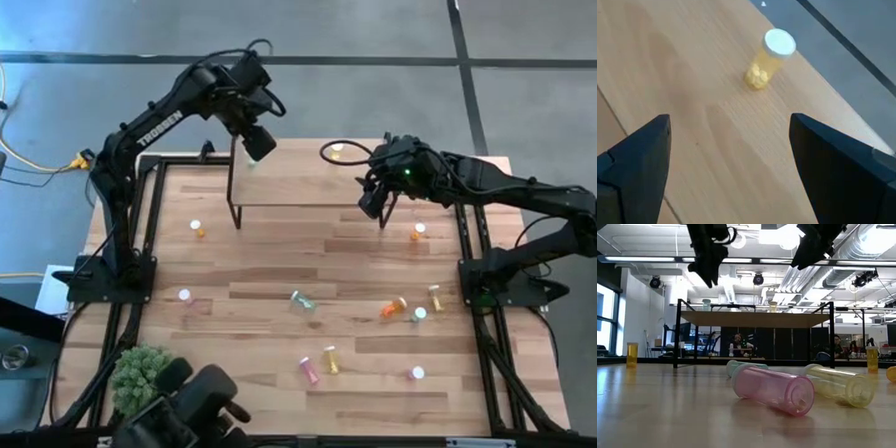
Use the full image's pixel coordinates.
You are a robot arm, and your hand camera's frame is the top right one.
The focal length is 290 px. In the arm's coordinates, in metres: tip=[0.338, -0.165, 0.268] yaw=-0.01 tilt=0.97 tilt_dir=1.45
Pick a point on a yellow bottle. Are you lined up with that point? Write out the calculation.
Yellow bottle: at (766, 58)
Going straight down, the gripper lands at: (691, 197)
Error right in the picture ≈ 0.053 m
Error up in the picture ≈ 0.102 m
Picture right, in the arm's axes = (cos(yaw), sin(yaw)) = (cos(-0.01), sin(-0.01)) = (1.000, -0.010)
Picture up, in the arm's axes = (-sin(yaw), cos(yaw)) = (0.010, 1.000)
Move = error right × picture right + error up × picture up = 0.053 × (1.000, -0.010) + 0.102 × (0.010, 1.000) = (0.054, 0.101) m
Target = tip + move = (0.338, -0.165) + (0.054, 0.101) = (0.392, -0.064) m
Length of the move = √(0.054² + 0.101²) = 0.115 m
Lined up (within 0.02 m)? 0.115 ≥ 0.02, so no
